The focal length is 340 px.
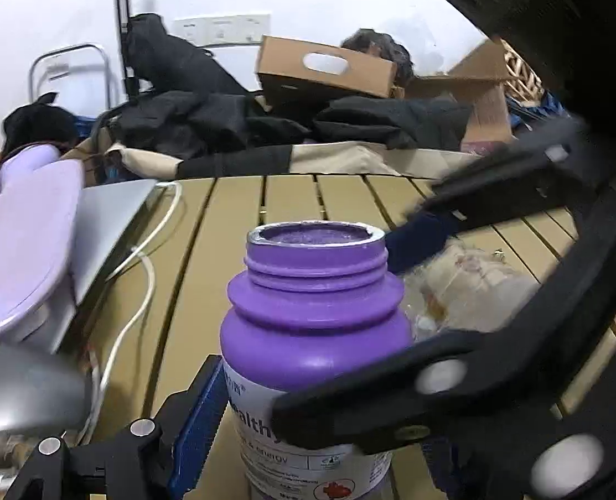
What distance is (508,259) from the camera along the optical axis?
269mm

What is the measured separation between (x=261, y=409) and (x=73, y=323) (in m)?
0.153

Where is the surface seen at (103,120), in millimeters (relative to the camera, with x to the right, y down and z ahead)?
(-319, -207, 437)

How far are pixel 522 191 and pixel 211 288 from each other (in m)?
0.196

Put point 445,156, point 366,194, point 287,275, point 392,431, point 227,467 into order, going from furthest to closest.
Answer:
point 445,156 → point 366,194 → point 227,467 → point 287,275 → point 392,431

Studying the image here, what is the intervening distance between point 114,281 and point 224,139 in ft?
0.926

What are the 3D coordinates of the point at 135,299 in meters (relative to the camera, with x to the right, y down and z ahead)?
(-0.121, 0.033, 0.216)

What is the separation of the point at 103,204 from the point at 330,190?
0.766 feet

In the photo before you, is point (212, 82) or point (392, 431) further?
point (212, 82)

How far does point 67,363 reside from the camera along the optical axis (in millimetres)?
117

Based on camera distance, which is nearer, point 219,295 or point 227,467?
point 227,467

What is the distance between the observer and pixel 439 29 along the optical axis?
0.727 metres

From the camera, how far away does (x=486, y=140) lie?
535 millimetres

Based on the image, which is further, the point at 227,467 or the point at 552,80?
the point at 227,467

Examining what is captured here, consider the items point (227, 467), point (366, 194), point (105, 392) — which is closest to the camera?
point (227, 467)

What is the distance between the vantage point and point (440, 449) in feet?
0.240

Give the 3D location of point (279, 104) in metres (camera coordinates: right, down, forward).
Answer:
(-0.057, -0.286, 0.624)

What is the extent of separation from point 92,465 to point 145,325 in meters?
0.148

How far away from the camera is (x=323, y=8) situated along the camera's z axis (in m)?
0.705

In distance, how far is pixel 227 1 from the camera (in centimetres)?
67.6

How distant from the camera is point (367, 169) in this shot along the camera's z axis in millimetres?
413

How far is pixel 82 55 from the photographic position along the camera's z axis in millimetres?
661
